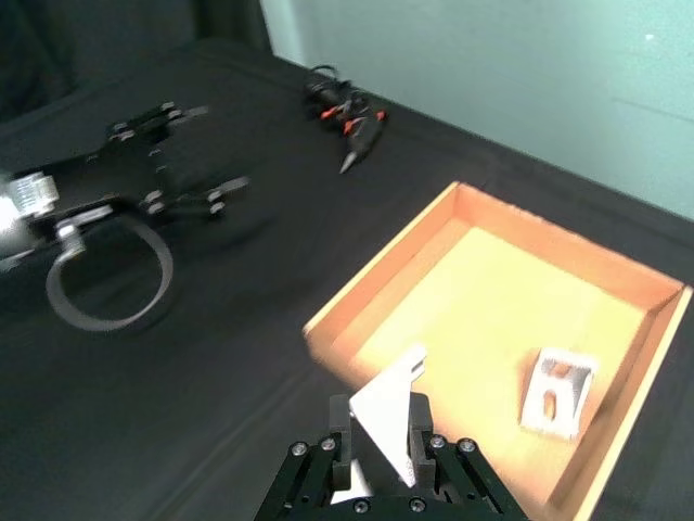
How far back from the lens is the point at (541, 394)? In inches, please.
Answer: 11.7 in
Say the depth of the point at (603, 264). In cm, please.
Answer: 34.4 cm
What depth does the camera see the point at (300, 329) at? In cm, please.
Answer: 35.1 cm
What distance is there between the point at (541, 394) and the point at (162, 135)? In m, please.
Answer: 0.348 m
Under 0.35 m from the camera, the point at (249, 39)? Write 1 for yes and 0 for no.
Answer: 0
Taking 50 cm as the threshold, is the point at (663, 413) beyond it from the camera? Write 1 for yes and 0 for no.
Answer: 0
